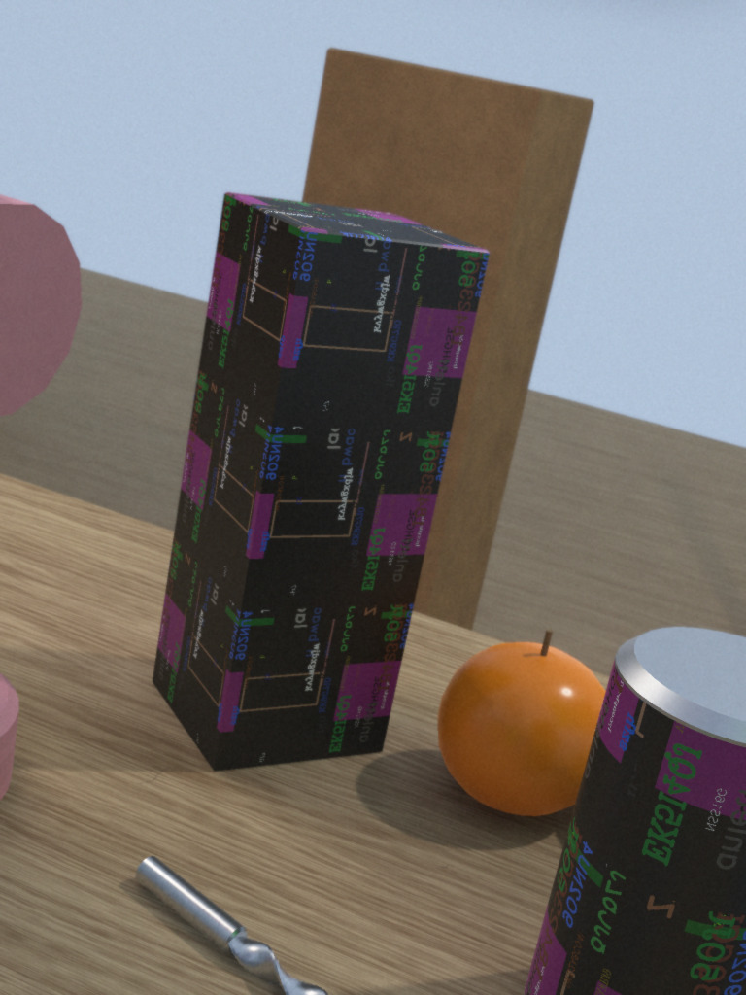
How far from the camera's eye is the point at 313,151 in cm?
188.5

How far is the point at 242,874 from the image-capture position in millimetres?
428

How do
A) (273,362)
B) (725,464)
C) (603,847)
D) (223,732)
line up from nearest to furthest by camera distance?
1. (603,847)
2. (273,362)
3. (223,732)
4. (725,464)

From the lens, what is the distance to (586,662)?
107.56 inches

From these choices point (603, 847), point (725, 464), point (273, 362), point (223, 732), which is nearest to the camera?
point (603, 847)

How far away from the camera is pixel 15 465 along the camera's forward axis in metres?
3.206

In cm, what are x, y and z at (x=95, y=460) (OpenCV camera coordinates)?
(-71.8, -9.7, 335.9)

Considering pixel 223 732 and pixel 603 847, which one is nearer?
pixel 603 847

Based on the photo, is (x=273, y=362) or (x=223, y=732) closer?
(x=273, y=362)

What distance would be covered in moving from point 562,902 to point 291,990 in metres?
0.081

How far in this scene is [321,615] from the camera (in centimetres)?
48.0

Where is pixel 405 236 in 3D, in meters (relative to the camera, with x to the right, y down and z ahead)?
(0.011, -0.090, 0.449)

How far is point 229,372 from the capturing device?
47.0 centimetres

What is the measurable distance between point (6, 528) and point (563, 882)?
1.296 ft

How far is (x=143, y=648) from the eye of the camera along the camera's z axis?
567mm

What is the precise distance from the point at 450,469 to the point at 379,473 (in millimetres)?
1459

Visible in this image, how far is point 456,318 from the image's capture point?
18.09 inches

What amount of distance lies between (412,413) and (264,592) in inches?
3.27

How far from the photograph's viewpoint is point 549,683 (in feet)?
1.548

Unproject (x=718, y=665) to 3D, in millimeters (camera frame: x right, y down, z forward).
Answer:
(94, 46, 353)

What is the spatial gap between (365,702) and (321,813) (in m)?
0.052

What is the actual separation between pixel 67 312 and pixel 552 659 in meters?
0.217

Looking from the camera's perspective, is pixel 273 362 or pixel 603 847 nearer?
pixel 603 847
